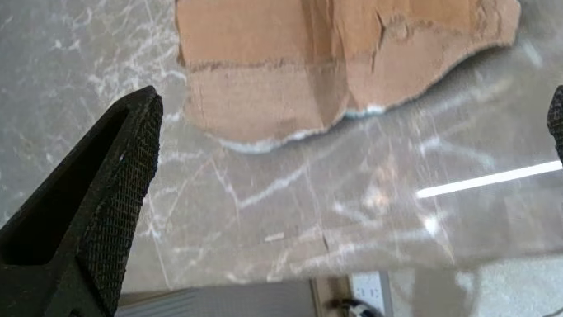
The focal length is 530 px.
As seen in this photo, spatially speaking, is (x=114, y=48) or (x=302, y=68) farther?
(x=114, y=48)

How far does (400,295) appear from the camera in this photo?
1.269m

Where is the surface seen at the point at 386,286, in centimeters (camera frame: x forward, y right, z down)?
(127.9, 24.7, 30.0)

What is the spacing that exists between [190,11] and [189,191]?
11.9 cm

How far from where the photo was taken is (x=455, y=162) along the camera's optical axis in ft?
0.596

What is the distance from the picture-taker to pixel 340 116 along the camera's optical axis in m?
0.218

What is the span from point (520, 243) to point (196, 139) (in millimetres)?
190

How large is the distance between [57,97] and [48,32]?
0.064 metres

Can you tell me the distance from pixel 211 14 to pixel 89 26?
23.0 centimetres

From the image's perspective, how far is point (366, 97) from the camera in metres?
0.209

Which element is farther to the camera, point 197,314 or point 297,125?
point 197,314

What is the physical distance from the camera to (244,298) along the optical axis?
117.7 cm

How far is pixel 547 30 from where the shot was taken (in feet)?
0.511

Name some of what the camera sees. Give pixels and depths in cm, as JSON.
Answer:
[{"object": "scrap", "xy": [344, 56], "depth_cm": 21.7}]

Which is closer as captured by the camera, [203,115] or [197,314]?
[203,115]

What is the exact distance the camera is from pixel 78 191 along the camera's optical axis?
9.4 cm

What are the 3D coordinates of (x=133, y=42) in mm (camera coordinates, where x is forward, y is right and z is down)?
(362, -101, -79)

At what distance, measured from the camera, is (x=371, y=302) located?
1.344m
